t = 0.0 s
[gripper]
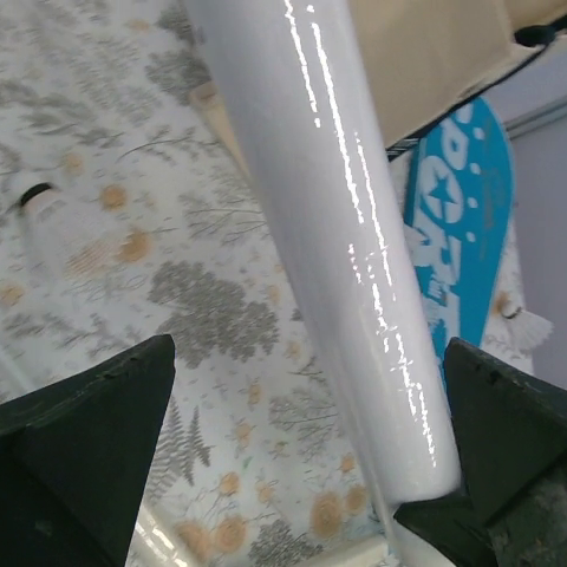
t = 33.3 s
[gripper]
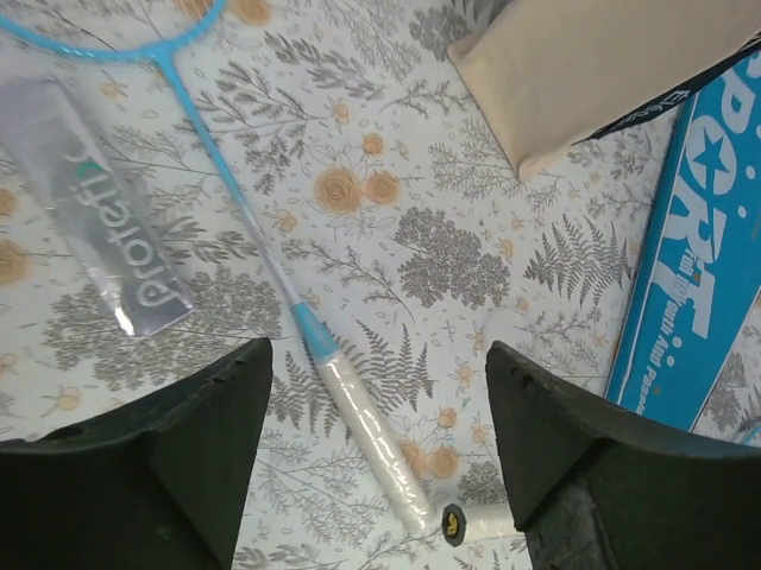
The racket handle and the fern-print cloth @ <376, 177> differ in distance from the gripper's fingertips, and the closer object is the racket handle.
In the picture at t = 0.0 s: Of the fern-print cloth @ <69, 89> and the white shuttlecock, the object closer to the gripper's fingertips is the white shuttlecock.
